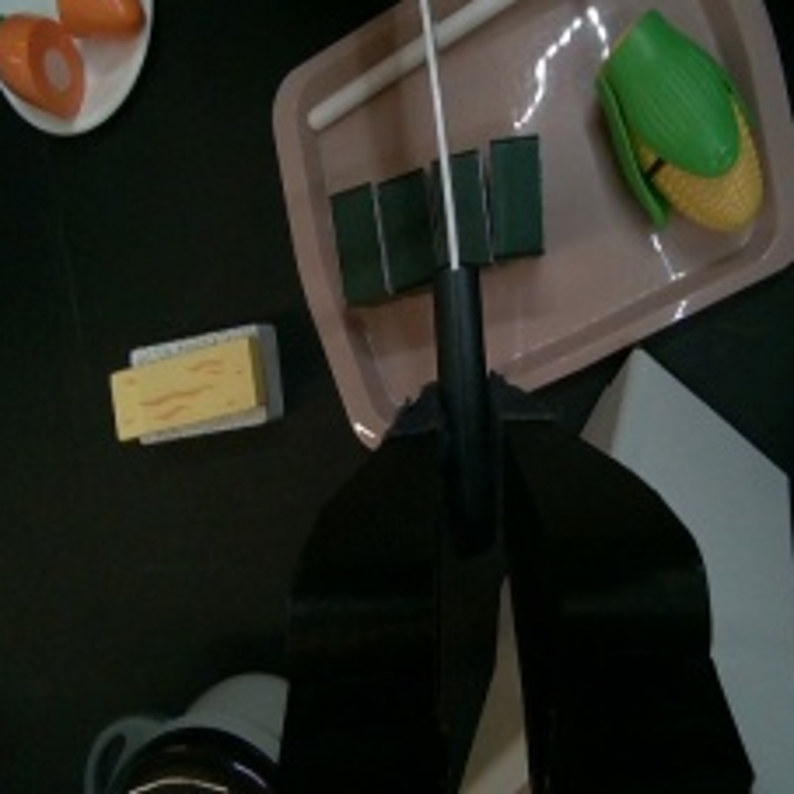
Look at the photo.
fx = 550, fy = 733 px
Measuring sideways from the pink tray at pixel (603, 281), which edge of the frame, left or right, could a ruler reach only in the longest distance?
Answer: left
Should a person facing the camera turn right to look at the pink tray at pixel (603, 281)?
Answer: no
